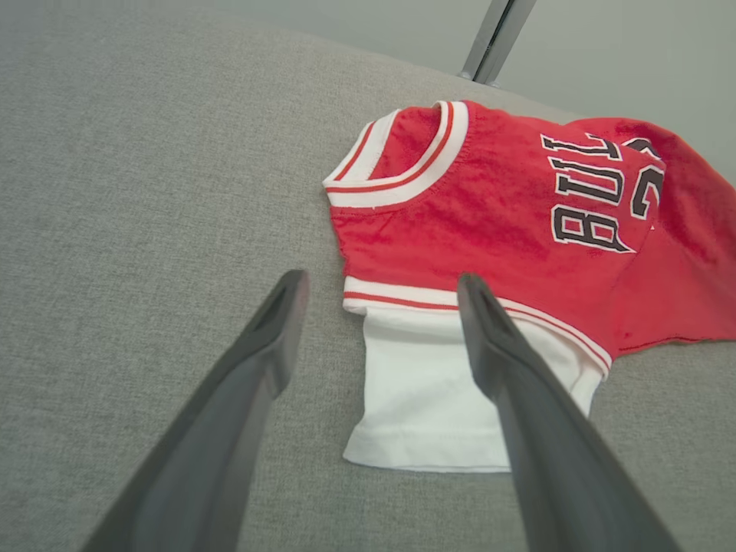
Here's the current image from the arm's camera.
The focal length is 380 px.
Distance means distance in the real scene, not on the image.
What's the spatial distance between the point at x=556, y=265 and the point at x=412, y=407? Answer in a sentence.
As the crow flies, the point at x=556, y=265 to the point at x=412, y=407 is 13.9 cm.
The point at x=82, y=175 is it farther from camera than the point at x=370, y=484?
Yep.
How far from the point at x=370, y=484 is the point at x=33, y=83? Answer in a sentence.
The real-world distance between the point at x=33, y=83 and the point at x=370, y=484 is approximately 32.6 cm.
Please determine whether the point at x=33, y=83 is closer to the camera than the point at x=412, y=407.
Nope.
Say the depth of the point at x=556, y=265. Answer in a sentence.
Relative to the camera, the point at x=556, y=265 sits at a depth of 24.3 cm.
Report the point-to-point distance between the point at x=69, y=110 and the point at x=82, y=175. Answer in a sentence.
Taking depth into account, the point at x=69, y=110 and the point at x=82, y=175 are 6.5 cm apart.
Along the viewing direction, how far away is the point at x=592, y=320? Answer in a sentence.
The point at x=592, y=320 has a depth from the camera of 22.1 cm.
